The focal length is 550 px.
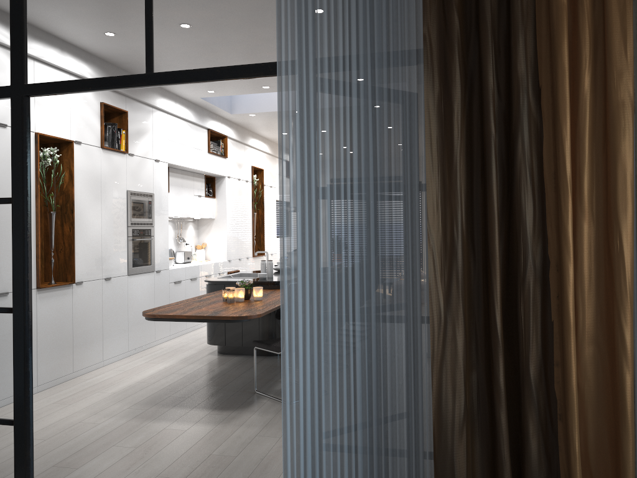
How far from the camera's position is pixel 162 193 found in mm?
7316

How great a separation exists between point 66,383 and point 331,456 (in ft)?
14.1

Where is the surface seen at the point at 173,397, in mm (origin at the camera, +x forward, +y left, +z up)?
(4855, 1279, -1521)

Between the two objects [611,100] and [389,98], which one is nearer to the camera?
[611,100]

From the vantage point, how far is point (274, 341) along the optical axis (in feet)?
16.5

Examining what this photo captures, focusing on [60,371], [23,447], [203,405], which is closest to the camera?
[23,447]

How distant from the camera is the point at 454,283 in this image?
5.66ft

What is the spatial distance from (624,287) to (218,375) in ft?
15.0

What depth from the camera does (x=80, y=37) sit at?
8.21ft

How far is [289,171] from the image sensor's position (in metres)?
1.99

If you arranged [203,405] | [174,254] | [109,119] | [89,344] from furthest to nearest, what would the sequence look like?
[174,254] > [109,119] > [89,344] > [203,405]

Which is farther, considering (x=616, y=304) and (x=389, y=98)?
(x=389, y=98)

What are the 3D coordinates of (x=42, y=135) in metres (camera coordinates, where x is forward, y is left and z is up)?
(5.17, 2.59, 0.83)

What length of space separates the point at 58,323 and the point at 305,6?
451cm

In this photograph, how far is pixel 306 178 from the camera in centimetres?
197

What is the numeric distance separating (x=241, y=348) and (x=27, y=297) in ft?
13.4

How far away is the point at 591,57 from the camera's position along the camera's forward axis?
1729mm

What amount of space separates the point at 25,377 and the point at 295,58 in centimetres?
190

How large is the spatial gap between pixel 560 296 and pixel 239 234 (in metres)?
8.50

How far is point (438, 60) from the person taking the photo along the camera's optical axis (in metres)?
1.77

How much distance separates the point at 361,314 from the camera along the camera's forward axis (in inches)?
76.6

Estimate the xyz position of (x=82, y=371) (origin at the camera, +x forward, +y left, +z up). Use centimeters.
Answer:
(567, 243, -151)

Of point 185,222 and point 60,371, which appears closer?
point 60,371
